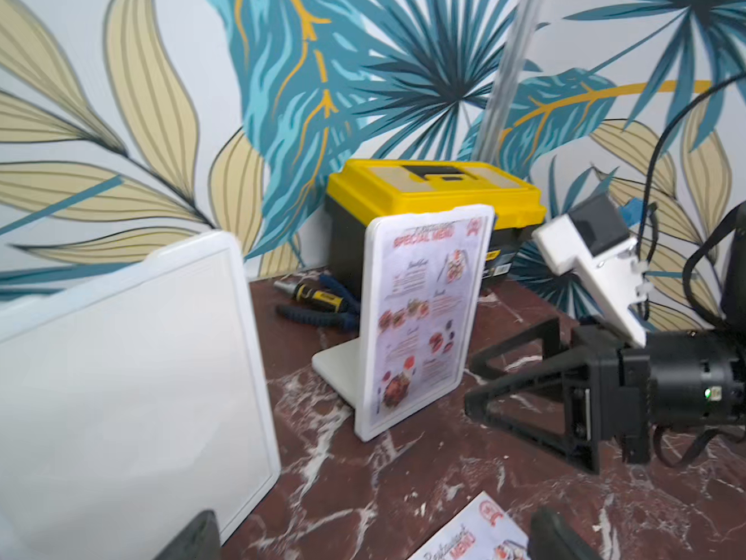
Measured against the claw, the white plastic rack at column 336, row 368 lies left.
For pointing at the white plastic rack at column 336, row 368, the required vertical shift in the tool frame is down.
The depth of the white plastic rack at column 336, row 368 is 18 inches.
